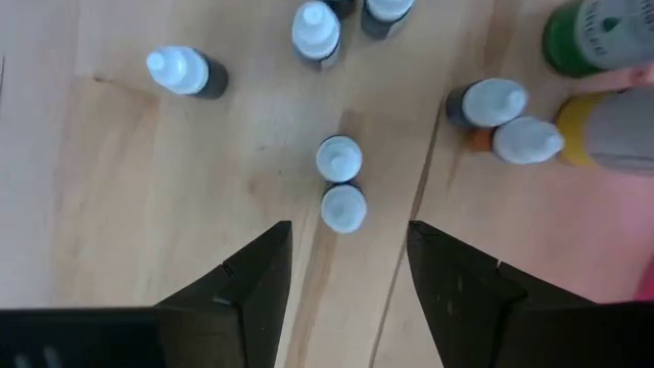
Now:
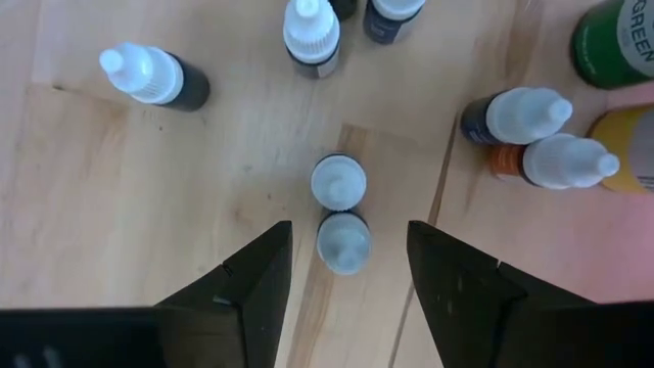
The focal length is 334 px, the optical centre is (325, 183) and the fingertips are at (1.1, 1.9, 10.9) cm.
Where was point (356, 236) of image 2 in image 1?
[354, 203]
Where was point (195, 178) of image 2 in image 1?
[216, 158]
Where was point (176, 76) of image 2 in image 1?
[203, 71]
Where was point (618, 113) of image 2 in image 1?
[579, 99]
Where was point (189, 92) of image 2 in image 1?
[212, 83]
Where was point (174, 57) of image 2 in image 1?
[202, 55]
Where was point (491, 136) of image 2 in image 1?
[466, 120]
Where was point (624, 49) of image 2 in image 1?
[582, 44]
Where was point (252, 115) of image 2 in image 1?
[265, 102]
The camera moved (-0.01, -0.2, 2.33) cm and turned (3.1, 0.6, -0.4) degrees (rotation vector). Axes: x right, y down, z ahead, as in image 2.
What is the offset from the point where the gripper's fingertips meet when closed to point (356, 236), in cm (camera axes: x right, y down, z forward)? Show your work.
Match in image 1: (354, 203)
Lens distortion: small
Corrected for the turn = (354, 203) rotated by (-3.1, -0.6, 0.4) degrees = (350, 221)
Parallax in y = 221 - 236 = -15 px
Pixels from centre = 221 - 183 = 38 px
Depth = (focal length × move down - pixels from centre × move ahead) / parallax = (334 × (-0.2) - 38 × 2.33) / (-15) = (-66.8 - 88.54) / (-15) = -155.34 / (-15) = 10.4 cm
Right of the camera = (x - centre x) × depth / focal length = (356 - 325) × 10.4 / 334 = 1.0 cm
Down from the camera = (y - centre y) × depth / focal length = (236 - 183) × 10.4 / 334 = 1.7 cm
Offset = (right, down, depth) - fingertips = (1.0, 1.7, 10.4) - (1.1, 1.9, 10.9) = (-0.1, -0.2, -0.5) cm
Between the fingers? yes
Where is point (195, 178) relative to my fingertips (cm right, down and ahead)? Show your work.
Match in image 1: (216, 158)
Lens distortion: small
Corrected for the turn = (216, 158) rotated by (-3.1, -0.6, 0.4) degrees = (213, 175)
Parallax in x = 213 - 195 = 18 px
Pixels from centre = 213 - 325 = -112 px
Depth = (focal length × move right - pixels from centre × move ahead) / parallax = (334 × (-0.01) - (-112) × 2.33) / 18 = (-3.34 - (-260.96)) / 18 = 257.62 / 18 = 14.3 cm
Right of the camera = (x - centre x) × depth / focal length = (195 - 325) × 14.3 / 334 = -5.6 cm
Down from the camera = (y - centre y) × depth / focal length = (178 - 183) × 14.3 / 334 = -0.2 cm
Offset = (right, down, depth) - fingertips = (-5.6, -0.2, 14.3) - (1.1, 1.9, 10.9) = (-6.7, -2.1, 3.4) cm
Between the fingers? no
